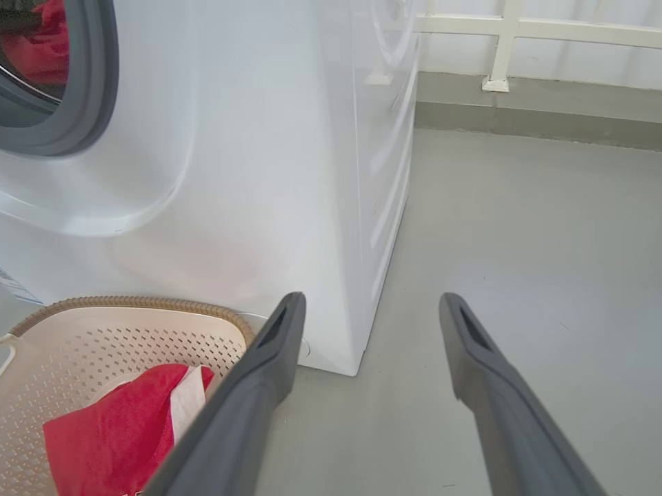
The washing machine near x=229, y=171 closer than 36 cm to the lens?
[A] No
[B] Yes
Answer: B
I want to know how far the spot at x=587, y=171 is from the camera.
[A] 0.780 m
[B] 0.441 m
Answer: A
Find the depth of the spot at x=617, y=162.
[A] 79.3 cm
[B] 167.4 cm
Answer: A
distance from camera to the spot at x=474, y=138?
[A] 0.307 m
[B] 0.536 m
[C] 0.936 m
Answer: C
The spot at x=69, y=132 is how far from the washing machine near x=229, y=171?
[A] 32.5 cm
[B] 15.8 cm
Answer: B
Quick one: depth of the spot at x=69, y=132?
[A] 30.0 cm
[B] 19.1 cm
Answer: A
